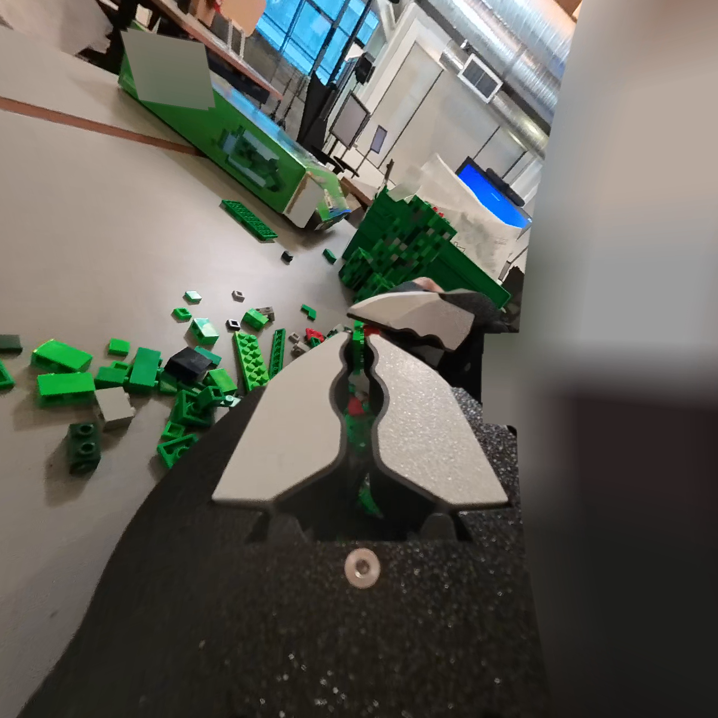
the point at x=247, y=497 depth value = 6.4 cm
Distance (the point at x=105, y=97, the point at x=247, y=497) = 53.2 cm
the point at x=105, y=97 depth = 36.0 cm
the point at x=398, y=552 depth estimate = 5.1 cm
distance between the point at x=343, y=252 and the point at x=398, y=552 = 50.6 cm
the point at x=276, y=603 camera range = 4.5 cm
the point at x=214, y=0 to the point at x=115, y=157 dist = 365.4 cm
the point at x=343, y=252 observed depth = 50.9 cm
